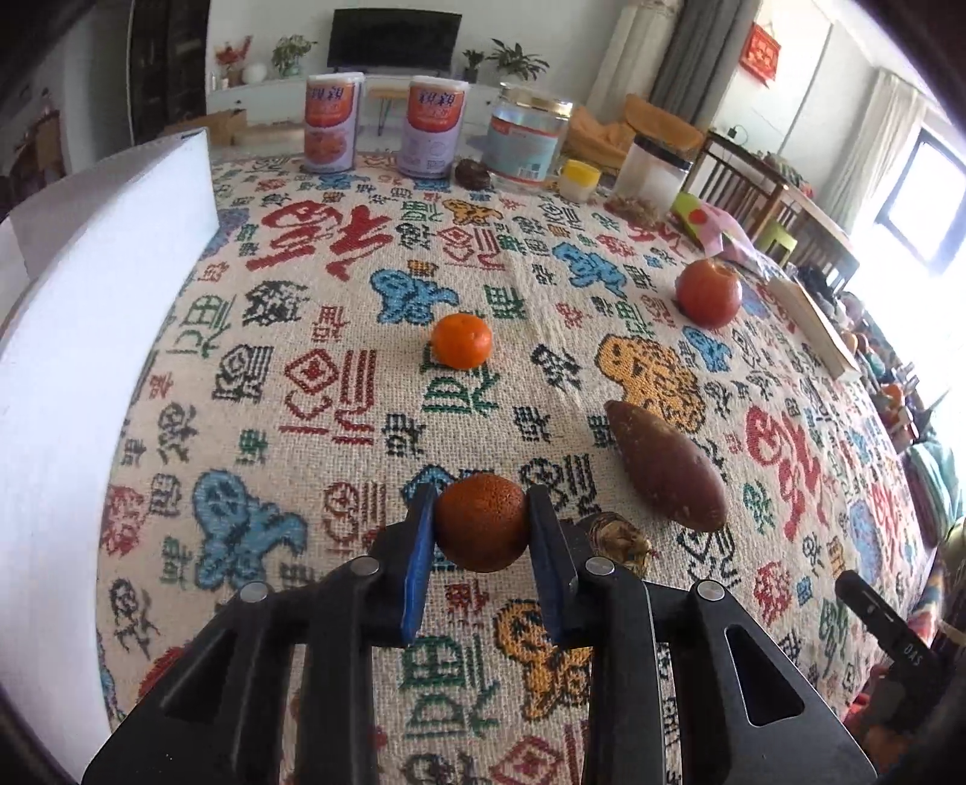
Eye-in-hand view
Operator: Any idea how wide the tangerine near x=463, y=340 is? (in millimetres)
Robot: 35 mm
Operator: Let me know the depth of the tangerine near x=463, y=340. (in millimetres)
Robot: 198 mm
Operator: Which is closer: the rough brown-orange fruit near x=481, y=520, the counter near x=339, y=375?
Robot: The rough brown-orange fruit
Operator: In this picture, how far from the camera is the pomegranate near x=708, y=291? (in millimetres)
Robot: 280 mm
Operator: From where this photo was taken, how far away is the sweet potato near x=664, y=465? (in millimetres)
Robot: 168 mm
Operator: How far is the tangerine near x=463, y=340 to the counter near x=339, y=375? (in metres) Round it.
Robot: 0.07 m
